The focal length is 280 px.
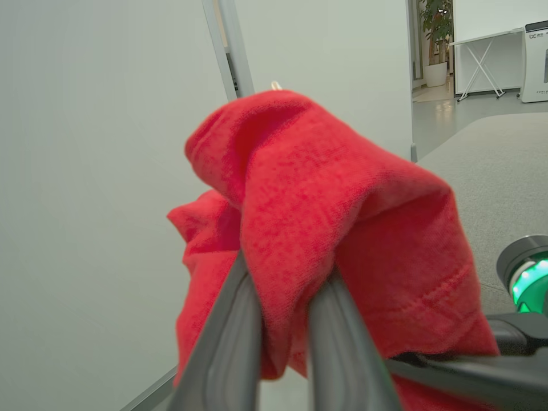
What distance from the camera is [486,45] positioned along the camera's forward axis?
2761 mm

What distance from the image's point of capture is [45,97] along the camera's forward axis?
0.419 m

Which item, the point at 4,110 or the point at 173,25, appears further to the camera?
the point at 173,25

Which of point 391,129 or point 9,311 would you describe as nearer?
point 9,311

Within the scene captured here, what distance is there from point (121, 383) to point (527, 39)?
132.56 inches

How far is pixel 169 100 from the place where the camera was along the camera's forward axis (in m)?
0.552

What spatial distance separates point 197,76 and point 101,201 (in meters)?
0.316

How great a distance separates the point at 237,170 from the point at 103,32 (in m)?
0.538

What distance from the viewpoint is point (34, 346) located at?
0.456 m

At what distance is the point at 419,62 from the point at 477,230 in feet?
15.218

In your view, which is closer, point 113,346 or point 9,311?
point 9,311

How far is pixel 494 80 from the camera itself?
283.5 cm

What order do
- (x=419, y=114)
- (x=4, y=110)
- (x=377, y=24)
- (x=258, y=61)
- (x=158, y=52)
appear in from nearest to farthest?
(x=4, y=110), (x=158, y=52), (x=258, y=61), (x=377, y=24), (x=419, y=114)

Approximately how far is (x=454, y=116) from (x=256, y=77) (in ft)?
8.769

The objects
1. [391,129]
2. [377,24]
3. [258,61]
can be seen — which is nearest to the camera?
[258,61]

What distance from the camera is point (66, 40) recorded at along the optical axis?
42.2 centimetres

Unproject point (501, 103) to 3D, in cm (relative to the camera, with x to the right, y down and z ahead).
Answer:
(225.0, -101.2, 264.4)

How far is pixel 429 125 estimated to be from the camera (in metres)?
2.545

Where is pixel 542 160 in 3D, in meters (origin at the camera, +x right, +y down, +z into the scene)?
(0.556, -0.093, 0.552)

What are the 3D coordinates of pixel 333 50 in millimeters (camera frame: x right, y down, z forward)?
(182, -475, 838)

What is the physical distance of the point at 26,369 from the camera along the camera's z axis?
0.452 metres

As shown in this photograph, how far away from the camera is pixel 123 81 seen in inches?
19.27

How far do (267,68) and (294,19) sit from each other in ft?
0.545
